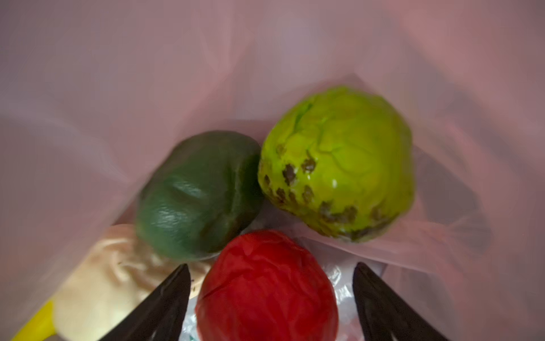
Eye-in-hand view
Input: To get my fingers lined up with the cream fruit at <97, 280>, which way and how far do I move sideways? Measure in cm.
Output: 9.2 centimetres left, roughly.
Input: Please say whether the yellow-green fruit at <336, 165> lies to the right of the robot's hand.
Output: Yes
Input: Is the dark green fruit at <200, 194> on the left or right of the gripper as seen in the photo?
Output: Should be left.
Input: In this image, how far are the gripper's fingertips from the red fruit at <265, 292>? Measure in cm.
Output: I estimate 1.5 centimetres.
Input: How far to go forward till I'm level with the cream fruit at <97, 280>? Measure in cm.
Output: Roughly 0.5 centimetres ahead of the tips.
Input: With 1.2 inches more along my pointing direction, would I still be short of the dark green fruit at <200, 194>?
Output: No
